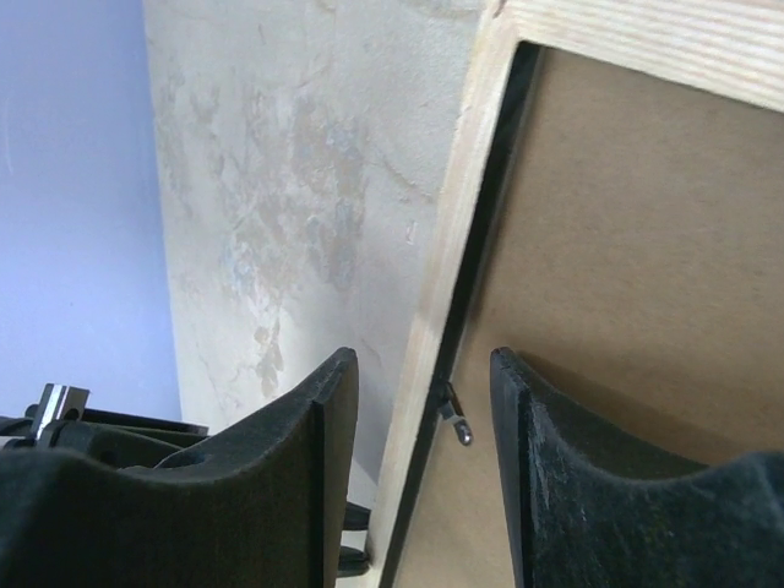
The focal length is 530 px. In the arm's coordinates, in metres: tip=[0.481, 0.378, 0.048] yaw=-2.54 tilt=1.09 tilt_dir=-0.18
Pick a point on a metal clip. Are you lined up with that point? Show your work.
Metal clip: at (451, 410)
Going straight down, the gripper lands at: (480, 344)
Gap right in the image ≈ -0.011 m
Gap up in the image ≈ -0.024 m
Image right, in the arm's axes = (cos(yaw), sin(yaw)) = (cos(-2.54), sin(-2.54)) = (-0.824, -0.566)
Image up, in the arm's axes = (-sin(yaw), cos(yaw)) = (0.566, -0.824)
Move = gap right × image right + gap up × image up = -0.011 × (-0.824, -0.566) + (-0.024) × (0.566, -0.824) = (-0.005, 0.026) m
Target = tip + move = (0.481, 0.378) + (-0.005, 0.026) = (0.476, 0.404) m
Distance to move = √((-0.005)² + 0.026²) = 0.026 m
Lined up (within 0.02 m)? 0.026 ≥ 0.02, so no
